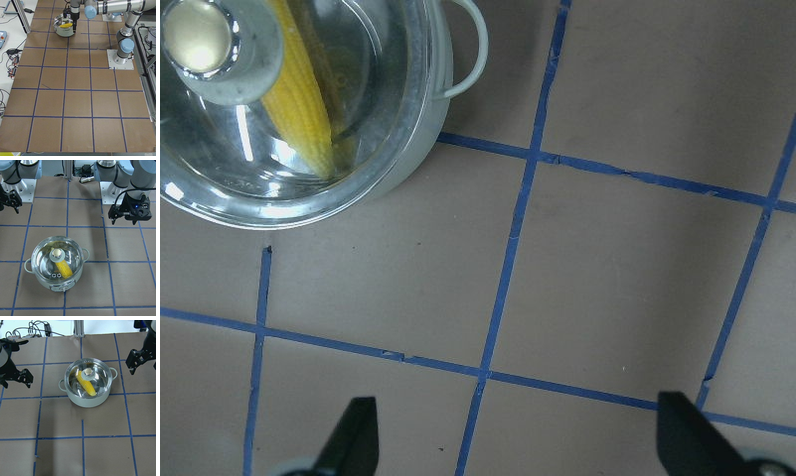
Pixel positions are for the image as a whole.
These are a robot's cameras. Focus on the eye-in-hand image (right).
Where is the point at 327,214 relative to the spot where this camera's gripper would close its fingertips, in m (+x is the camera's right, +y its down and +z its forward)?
(-0.120, -0.074, 0.169)

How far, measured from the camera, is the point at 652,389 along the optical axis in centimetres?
49.6

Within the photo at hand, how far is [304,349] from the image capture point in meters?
0.499

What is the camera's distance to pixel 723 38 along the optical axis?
0.414 meters

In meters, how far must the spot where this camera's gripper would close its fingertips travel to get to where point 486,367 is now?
0.346

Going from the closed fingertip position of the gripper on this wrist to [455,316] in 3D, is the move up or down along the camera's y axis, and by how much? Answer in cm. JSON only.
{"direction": "down", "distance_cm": 2.5}

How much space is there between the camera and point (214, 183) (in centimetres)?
33.5

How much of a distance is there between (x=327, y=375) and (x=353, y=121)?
0.281 m

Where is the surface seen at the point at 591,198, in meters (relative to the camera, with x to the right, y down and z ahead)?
(0.109, -0.038, 0.451)

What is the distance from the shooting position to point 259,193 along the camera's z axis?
0.345 m

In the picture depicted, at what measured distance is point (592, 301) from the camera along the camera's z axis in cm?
47.5

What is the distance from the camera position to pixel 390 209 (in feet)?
1.512

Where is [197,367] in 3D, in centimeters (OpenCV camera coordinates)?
(-31.2, 14.3, 50.8)

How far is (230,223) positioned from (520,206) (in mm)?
253

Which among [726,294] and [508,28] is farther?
[726,294]

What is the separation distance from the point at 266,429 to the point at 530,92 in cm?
46.8

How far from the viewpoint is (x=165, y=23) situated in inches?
9.52

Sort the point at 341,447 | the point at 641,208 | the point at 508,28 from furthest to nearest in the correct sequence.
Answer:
the point at 641,208, the point at 508,28, the point at 341,447

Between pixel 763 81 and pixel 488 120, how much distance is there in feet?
0.835

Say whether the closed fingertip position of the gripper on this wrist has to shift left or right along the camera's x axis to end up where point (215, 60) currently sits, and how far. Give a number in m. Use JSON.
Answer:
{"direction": "left", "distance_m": 0.154}

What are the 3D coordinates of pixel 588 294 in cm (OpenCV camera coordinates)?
(11.0, 5.9, 47.4)

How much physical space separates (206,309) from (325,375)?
0.473ft

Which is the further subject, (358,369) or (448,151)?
(358,369)

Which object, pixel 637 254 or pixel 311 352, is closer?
pixel 637 254

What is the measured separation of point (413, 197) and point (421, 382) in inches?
8.05

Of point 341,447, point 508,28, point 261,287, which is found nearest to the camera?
point 341,447

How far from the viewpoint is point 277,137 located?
1.175ft
